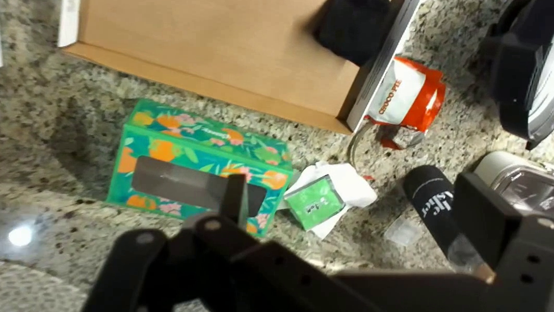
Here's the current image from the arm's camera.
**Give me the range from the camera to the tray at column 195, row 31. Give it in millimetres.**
501 mm

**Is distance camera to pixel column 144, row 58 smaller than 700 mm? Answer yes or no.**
yes

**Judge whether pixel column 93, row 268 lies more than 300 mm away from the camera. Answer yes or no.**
yes

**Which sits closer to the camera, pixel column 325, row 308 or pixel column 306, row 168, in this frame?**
pixel column 325, row 308

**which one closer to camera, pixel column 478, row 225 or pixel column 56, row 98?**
pixel column 478, row 225

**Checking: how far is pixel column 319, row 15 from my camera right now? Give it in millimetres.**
504 mm

